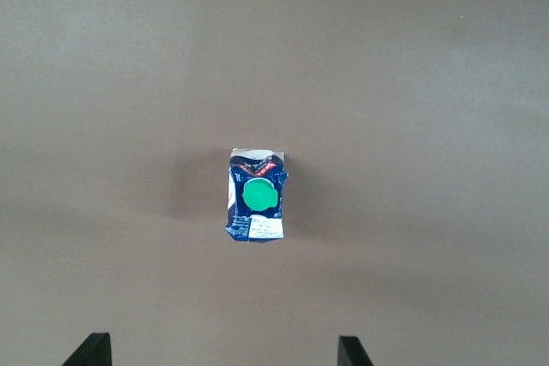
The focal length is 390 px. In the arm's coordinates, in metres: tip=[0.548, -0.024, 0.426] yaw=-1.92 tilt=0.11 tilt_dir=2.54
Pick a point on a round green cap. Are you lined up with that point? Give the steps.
Round green cap: at (258, 193)
Where the gripper would land: (246, 212)
Offset right in the image ~ 0.012 m
Offset up in the image ~ 0.020 m
Image right, in the arm's axes = (cos(yaw), sin(yaw)) = (cos(-1.92), sin(-1.92)) = (-0.342, -0.940)
Image up, in the arm's axes = (-sin(yaw), cos(yaw)) = (0.940, -0.342)
Move = offset right * image right + offset up * image up = 0.012 * (-0.342, -0.940) + 0.020 * (0.940, -0.342) = (0.015, -0.018) m
Target = tip + move = (0.548, -0.024) + (0.015, -0.018) = (0.563, -0.042) m
Length of the move = sqrt(0.015**2 + (-0.018)**2) = 0.023 m
Lined up (within 0.02 m)? 0.023 >= 0.02, so no
